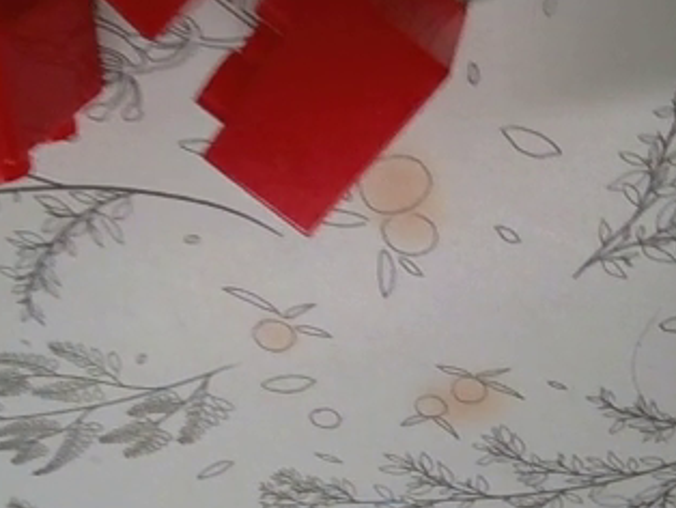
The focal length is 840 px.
> Which is nearer to the camera, would you say: point (209, 231) or point (562, 153)?
(A) point (562, 153)
(B) point (209, 231)
A
> Which is nearer to the camera, would you say: point (263, 100) or point (104, 110)?
(A) point (104, 110)
(B) point (263, 100)
B
> Which is nearer to the camera, would you say: point (259, 323) or point (539, 233)?
(A) point (259, 323)
(B) point (539, 233)
B
> Distance of point (201, 246) from the lens?
(A) 16 cm
(B) 10 cm
A
> Give an estimate of the distance between point (201, 246) and point (259, 323). Round it.
2 cm
> How far apart, point to point, are point (539, 233) and point (104, 110)?
(A) 17 cm
(B) 8 cm
B
> What's the straight distance from point (209, 231) over to point (263, 100)?
(A) 13 cm
(B) 9 cm
(C) 5 cm
C
